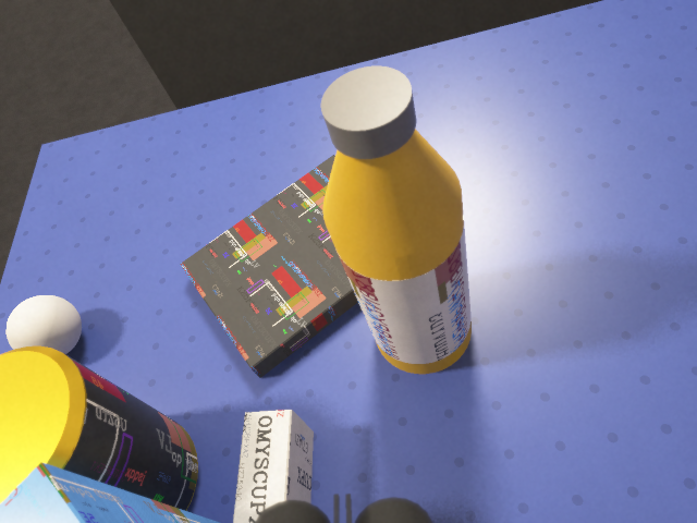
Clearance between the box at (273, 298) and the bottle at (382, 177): 1.1 cm
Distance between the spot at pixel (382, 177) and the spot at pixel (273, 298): 16.5 cm
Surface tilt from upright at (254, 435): 90°
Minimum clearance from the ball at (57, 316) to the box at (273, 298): 7.2 cm
